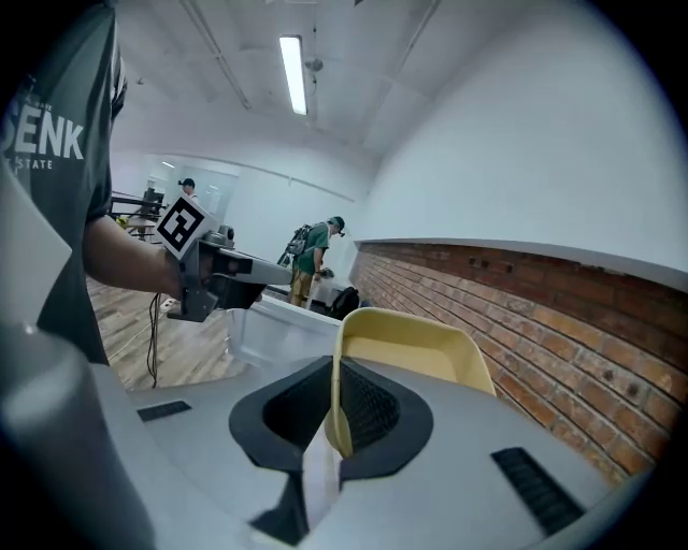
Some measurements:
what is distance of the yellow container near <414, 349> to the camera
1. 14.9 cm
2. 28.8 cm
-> 1
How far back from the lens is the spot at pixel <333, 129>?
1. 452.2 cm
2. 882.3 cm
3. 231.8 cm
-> 3
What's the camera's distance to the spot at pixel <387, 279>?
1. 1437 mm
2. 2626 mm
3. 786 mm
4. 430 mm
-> 1
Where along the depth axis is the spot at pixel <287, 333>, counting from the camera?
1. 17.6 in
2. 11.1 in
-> 1
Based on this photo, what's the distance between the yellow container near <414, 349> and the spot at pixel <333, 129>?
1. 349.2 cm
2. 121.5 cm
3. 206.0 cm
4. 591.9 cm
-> 1
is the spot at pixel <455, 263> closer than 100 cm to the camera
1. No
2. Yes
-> 2
